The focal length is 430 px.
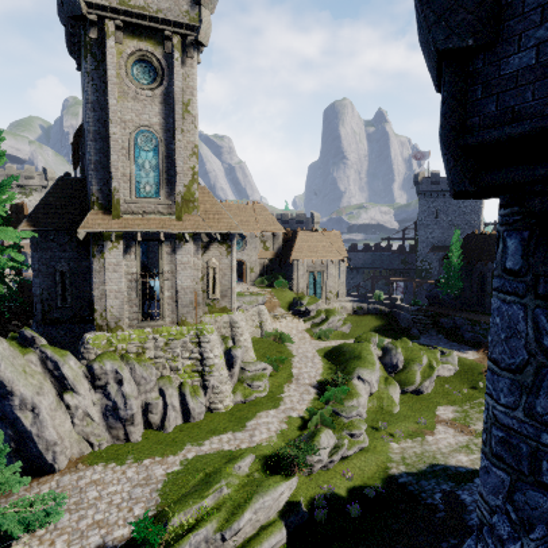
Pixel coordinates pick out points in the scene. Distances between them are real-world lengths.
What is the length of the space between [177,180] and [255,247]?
25345 millimetres

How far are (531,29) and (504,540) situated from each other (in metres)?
5.02

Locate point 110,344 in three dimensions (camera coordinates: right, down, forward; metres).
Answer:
(-8.99, 3.97, 24.42)

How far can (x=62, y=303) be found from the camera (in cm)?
2642

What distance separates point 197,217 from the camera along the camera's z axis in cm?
2629

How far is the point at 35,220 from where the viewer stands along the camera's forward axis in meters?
25.5

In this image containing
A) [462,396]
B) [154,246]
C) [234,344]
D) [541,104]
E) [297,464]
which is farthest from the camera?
[154,246]

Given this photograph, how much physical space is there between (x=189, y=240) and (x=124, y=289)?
179 inches

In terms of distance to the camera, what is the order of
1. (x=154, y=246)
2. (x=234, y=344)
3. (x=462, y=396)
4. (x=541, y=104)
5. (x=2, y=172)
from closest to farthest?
(x=541, y=104) < (x=234, y=344) < (x=462, y=396) < (x=154, y=246) < (x=2, y=172)

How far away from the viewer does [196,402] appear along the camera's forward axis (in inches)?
981

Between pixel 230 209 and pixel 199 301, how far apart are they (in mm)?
24777

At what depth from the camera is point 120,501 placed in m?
18.3

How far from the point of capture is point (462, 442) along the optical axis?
1033 inches

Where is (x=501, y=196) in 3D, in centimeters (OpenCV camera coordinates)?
(250, -85, 461)

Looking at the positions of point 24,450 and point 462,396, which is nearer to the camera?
point 24,450

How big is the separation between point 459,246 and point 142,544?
47.0 meters

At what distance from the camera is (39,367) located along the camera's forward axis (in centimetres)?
2236

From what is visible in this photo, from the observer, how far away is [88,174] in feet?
79.1

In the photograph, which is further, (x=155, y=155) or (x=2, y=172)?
(x=2, y=172)

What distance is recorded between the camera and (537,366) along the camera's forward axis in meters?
4.15

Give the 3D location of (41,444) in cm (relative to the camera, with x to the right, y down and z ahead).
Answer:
(-1063, 788, 2037)

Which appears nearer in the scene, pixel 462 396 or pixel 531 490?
pixel 531 490

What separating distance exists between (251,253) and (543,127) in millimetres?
46796
